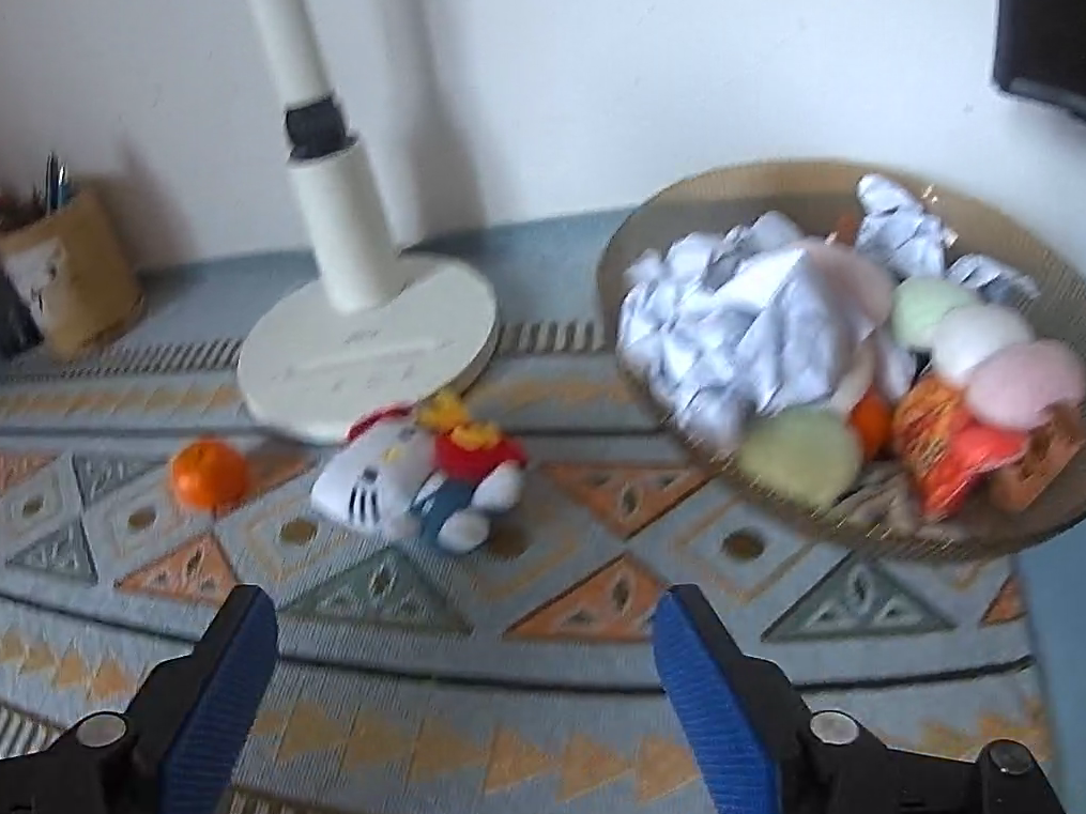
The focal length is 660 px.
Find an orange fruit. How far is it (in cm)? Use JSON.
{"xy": [210, 471], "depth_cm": 32.6}
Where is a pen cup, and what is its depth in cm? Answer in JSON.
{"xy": [69, 276], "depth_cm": 43.9}
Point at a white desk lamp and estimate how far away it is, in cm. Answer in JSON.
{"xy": [346, 265], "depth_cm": 38.6}
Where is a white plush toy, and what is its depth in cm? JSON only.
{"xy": [421, 473], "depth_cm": 27.8}
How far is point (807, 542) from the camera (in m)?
0.25
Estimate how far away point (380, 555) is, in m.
0.29
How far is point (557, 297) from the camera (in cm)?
40.4
